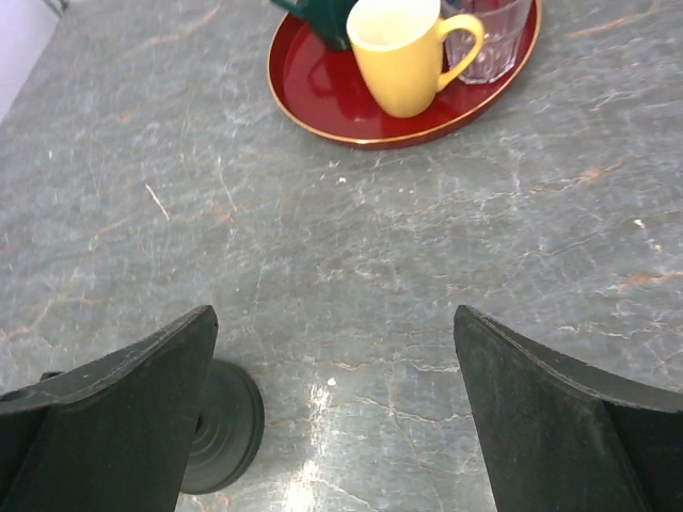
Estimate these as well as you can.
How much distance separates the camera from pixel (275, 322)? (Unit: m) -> The camera sees pixel (275, 322) at a depth of 0.396 m.
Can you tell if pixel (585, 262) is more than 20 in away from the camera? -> Nope.
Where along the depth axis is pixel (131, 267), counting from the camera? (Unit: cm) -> The distance between the lens and pixel (131, 267) is 47.2 cm.
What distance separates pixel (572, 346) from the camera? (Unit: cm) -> Seen from the camera, pixel (572, 346) lies at a depth of 31.9 cm.
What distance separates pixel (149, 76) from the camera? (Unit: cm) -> The estimated depth of pixel (149, 76) from the camera is 59.9 cm.
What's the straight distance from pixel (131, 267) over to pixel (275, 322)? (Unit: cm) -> Going straight from pixel (131, 267) to pixel (275, 322) covers 19.8 cm.
